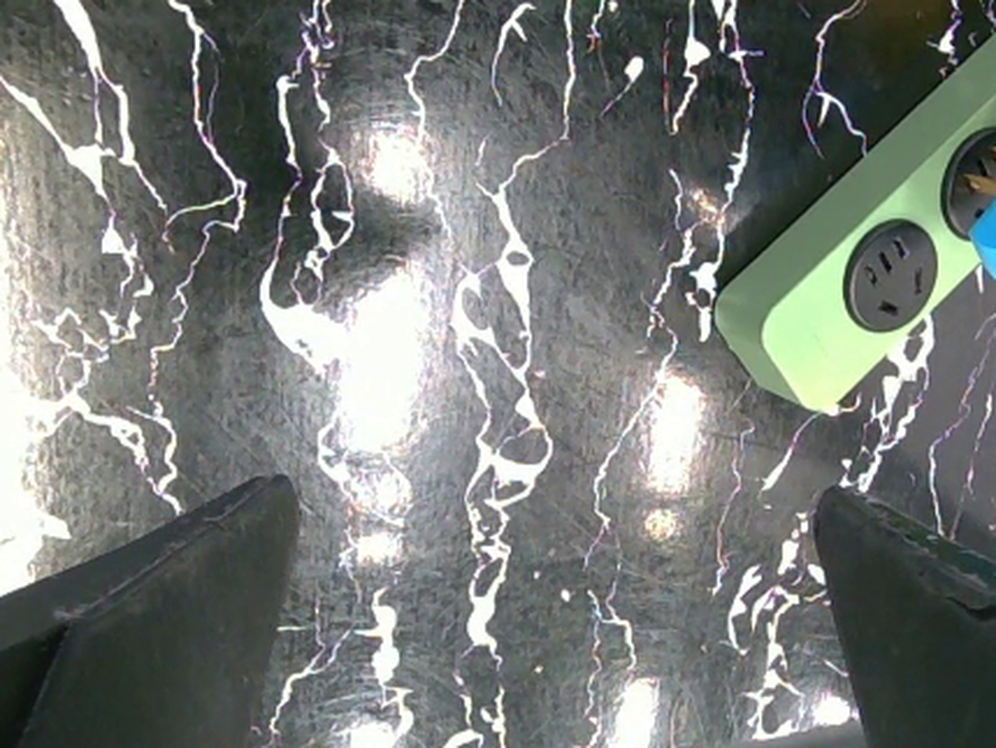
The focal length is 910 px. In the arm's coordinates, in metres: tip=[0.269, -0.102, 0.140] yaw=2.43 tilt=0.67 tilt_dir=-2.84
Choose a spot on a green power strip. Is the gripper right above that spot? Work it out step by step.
Green power strip: at (788, 324)
Where the gripper would land: (386, 327)
Gap right in the picture ≈ 0.118 m
Gap up in the picture ≈ -0.001 m
Picture right, in the arm's axes = (cos(yaw), sin(yaw)) = (cos(2.43), sin(2.43)) = (-0.757, 0.653)
Picture up, in the arm's axes = (-sin(yaw), cos(yaw)) = (-0.653, -0.757)
Move = gap right × picture right + gap up × picture up = 0.118 × (-0.757, 0.653) + (-0.001) × (-0.653, -0.757) = (-0.089, 0.078) m
Target = tip + move = (0.269, -0.102) + (-0.089, 0.078) = (0.180, -0.024) m
Distance to move = √((-0.089)² + 0.078²) = 0.118 m
Lined up (within 0.02 m)? 0.118 ≥ 0.02, so no
